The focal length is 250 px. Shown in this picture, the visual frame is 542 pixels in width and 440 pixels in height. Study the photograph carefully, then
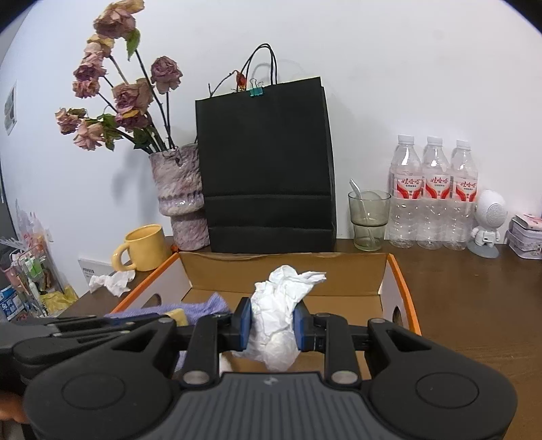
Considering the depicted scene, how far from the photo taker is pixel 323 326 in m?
0.096

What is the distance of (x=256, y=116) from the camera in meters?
0.401

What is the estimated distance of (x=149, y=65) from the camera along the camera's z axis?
1.633ft

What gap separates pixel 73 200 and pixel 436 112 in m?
1.306

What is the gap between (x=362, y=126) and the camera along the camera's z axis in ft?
1.452

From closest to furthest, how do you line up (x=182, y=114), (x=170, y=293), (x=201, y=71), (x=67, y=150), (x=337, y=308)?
1. (x=337, y=308)
2. (x=170, y=293)
3. (x=201, y=71)
4. (x=182, y=114)
5. (x=67, y=150)

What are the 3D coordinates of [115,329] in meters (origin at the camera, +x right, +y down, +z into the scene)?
(-0.106, 0.058, 0.140)

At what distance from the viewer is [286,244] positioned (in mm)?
474

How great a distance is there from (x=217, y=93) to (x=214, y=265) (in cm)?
36.9

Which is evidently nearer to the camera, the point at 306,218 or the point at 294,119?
the point at 294,119

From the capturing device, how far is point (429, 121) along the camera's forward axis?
1.269ft

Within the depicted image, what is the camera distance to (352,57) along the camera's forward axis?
1.245ft

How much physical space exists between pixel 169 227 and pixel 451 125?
773mm

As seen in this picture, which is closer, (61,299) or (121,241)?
(121,241)

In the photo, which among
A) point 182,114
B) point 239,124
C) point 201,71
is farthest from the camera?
point 182,114

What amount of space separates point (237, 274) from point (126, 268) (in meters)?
0.278

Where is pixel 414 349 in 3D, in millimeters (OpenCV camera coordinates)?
(47, 35, 69)

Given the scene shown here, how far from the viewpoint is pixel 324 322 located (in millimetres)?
95

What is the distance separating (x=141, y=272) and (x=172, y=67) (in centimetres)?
42.4

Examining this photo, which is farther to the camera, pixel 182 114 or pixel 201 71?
pixel 182 114

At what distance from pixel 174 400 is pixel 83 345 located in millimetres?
108

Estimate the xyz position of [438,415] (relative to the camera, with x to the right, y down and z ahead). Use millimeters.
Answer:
(36, 37, 36)

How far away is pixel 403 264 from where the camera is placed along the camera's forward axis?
41.8 centimetres
